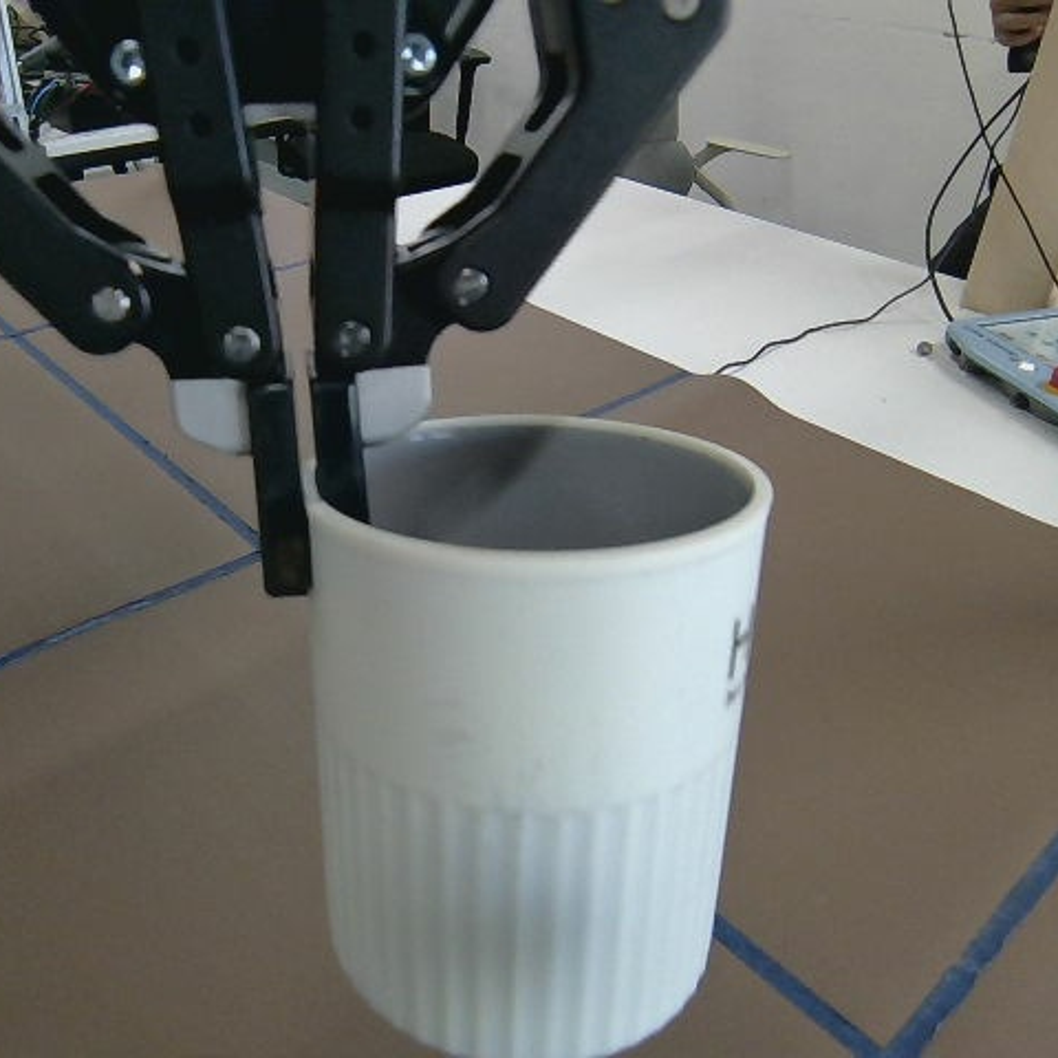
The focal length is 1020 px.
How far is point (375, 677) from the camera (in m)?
0.16
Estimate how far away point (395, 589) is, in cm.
15.0
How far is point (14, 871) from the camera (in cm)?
41.8
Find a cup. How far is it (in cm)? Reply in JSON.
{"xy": [532, 627], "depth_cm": 14.6}
